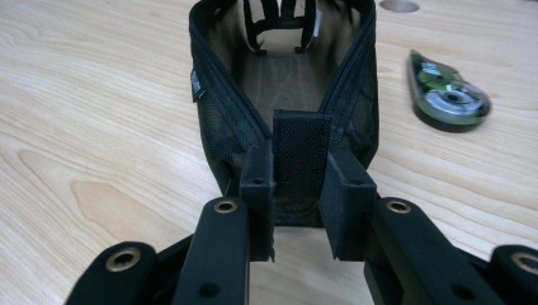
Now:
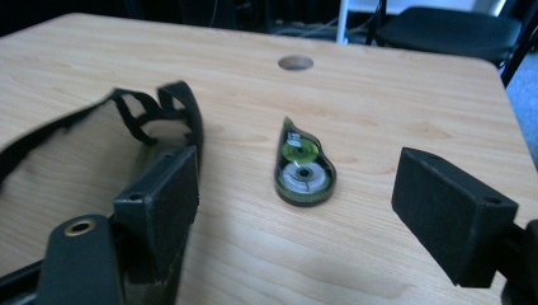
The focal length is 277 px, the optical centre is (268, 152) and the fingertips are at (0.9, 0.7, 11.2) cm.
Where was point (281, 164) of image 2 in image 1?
[422, 89]
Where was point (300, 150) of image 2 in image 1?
[440, 78]
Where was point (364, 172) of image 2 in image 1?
[511, 107]
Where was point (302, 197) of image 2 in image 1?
[458, 119]
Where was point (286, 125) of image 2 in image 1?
[414, 56]
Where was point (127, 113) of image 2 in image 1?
[249, 16]
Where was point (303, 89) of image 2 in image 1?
[415, 29]
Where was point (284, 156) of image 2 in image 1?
[423, 83]
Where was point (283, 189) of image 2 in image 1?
[434, 111]
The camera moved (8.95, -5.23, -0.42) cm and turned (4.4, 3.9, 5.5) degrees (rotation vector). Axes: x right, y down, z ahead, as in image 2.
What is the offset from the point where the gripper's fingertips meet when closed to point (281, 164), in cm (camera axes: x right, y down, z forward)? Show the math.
Same point in image 1: (422, 89)
Lens distortion: small
Corrected for the turn = (422, 89) rotated by (-4.4, -3.9, -5.5) degrees = (391, 100)
Disparity in x = 391 - 281 = 110 px
Pixels from centre = 391 - 268 = 123 px
Depth = (focal length · move right - pixels from centre · move ahead) / disparity = (277 · 8.95 - 123 · (-0.42)) / 110 = (2479.15 - (-51.66)) / 110 = 2530.81 / 110 = 23.0 cm
Right of the camera = (x - centre x) · depth / focal length = (281 - 268) · 23.0 / 277 = 1.1 cm
Down from the camera = (y - centre y) · depth / focal length = (164 - 152) · 23.0 / 277 = 1.0 cm
Offset = (right, down, depth) - fingertips = (1.1, 1.0, 23.0) - (0.9, 0.7, 11.2) = (0.2, 0.3, 11.8) cm
Between the fingers? no
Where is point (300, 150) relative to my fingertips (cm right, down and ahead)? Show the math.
Same point in image 1: (440, 78)
Lens distortion: small
Corrected for the turn = (440, 78) rotated by (-4.4, -3.9, -5.5) degrees = (406, 88)
Disparity in x = 406 - 300 = 106 px
Pixels from centre = 406 - 268 = 138 px
Depth = (focal length · move right - pixels from centre · move ahead) / disparity = (277 · 8.95 - 138 · (-0.42)) / 106 = (2479.15 - (-57.96)) / 106 = 2537.11 / 106 = 23.9 cm
Right of the camera = (x - centre x) · depth / focal length = (300 - 268) · 23.9 / 277 = 2.8 cm
Down from the camera = (y - centre y) · depth / focal length = (150 - 152) · 23.9 / 277 = -0.2 cm
Offset = (right, down, depth) - fingertips = (2.8, -0.2, 23.9) - (0.9, 0.7, 11.2) = (1.9, -0.9, 12.7) cm
Between the fingers? no
